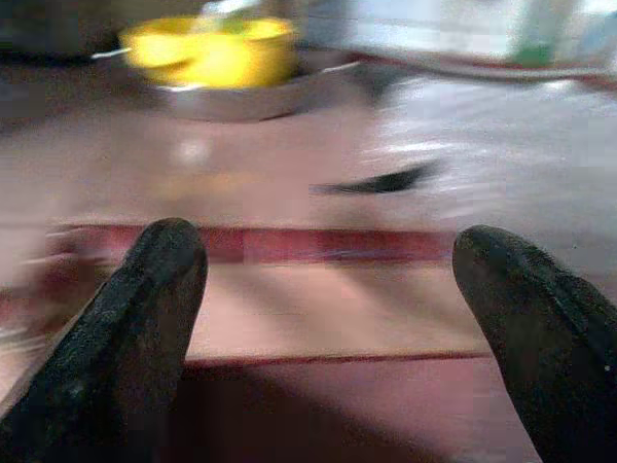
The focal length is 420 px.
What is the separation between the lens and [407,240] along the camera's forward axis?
0.672 ft

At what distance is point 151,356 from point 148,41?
0.867 ft

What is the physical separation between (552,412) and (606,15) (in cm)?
80.3

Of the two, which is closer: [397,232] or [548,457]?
[548,457]

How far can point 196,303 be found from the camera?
0.308 feet

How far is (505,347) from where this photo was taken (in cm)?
8.3

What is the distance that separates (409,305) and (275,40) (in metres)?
0.215

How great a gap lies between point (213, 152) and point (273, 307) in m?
0.118

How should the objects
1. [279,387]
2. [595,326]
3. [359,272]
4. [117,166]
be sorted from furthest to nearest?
[279,387]
[117,166]
[359,272]
[595,326]

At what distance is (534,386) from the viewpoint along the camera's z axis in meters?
0.074

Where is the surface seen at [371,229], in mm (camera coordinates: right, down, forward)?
(32, -1, 208)

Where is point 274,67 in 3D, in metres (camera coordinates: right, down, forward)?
(-0.025, -0.122, 0.310)

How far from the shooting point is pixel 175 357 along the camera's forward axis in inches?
3.17

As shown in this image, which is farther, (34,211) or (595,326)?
(34,211)

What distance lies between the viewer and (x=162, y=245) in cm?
8.5

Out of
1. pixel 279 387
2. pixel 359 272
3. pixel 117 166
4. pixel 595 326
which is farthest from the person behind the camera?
pixel 279 387

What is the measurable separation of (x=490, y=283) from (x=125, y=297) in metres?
0.071

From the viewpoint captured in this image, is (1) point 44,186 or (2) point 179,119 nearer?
(1) point 44,186

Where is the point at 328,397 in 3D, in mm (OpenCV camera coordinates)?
(15, 121, 303)

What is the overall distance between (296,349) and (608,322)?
0.575ft

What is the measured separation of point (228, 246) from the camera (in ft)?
0.634

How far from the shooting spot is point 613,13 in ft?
2.086

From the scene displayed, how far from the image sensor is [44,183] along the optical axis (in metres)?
0.221
